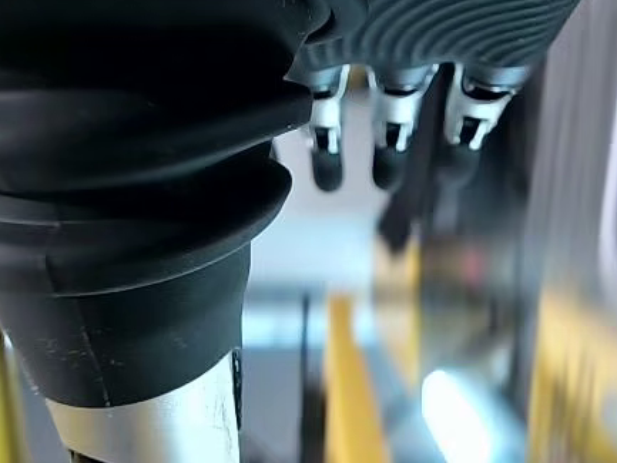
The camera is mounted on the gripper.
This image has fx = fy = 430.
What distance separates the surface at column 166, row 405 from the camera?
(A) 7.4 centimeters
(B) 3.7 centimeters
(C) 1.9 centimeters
A
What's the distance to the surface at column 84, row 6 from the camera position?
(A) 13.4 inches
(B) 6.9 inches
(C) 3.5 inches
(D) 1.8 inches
D
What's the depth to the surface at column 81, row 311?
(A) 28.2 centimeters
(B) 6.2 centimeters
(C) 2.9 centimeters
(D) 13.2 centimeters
B
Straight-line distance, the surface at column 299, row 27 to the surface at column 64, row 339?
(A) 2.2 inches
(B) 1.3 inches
A
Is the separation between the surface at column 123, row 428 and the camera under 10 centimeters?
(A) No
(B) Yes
B
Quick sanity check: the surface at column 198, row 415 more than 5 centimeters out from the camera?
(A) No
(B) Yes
B
